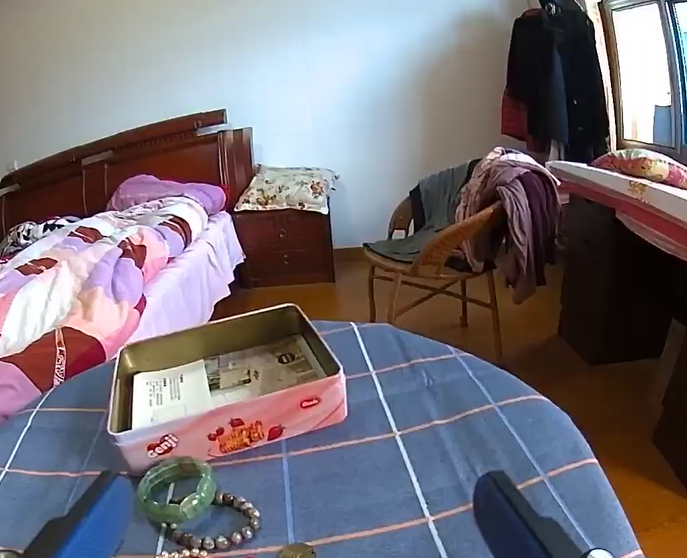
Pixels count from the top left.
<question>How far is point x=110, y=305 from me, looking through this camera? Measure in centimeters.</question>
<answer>around 83.5 cm</answer>
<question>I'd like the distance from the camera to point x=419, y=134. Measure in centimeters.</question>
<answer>around 244.3 cm</answer>
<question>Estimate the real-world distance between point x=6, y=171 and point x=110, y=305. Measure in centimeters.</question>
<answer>around 263.0 cm</answer>
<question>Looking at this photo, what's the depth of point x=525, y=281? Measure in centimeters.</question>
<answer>around 112.3 cm</answer>
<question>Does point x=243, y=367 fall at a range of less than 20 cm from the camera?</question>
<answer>no</answer>
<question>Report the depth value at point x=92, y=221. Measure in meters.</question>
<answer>around 1.728 m</answer>
